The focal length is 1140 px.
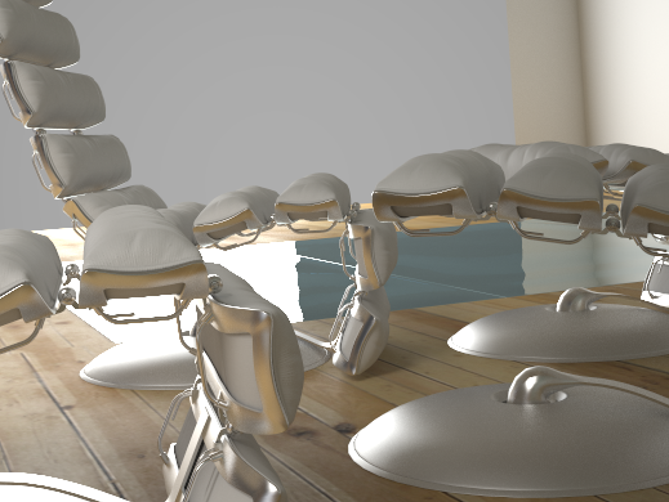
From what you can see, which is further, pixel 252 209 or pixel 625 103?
pixel 625 103

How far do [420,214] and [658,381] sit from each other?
792mm

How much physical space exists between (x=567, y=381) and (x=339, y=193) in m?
0.78

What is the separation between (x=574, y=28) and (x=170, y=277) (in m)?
8.50

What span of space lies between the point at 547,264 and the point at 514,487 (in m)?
2.55

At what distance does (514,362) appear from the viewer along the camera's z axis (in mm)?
2351

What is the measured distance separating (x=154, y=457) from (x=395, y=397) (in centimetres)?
50

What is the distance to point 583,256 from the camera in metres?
4.17

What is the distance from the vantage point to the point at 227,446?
1.25 meters

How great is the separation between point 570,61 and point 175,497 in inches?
324

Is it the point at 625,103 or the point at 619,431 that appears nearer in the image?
the point at 619,431

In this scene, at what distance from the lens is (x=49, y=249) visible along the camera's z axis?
60.4 inches

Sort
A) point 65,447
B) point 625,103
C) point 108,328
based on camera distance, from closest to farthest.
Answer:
point 65,447, point 108,328, point 625,103

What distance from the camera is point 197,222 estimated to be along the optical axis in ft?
7.32

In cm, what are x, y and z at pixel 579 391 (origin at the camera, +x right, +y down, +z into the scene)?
(37, 21, 178)

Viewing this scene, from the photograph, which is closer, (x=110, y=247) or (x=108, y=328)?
(x=110, y=247)

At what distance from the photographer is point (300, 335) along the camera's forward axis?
251cm

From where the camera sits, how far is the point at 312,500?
153 centimetres

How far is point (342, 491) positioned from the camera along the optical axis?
5.12 ft

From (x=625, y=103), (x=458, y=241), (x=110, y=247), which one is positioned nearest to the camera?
(x=110, y=247)

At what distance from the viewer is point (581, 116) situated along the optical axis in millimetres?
9234

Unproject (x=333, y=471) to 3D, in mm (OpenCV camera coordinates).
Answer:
(-3, 309, 1653)

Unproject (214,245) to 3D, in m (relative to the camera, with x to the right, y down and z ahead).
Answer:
(-0.24, -0.01, 2.33)
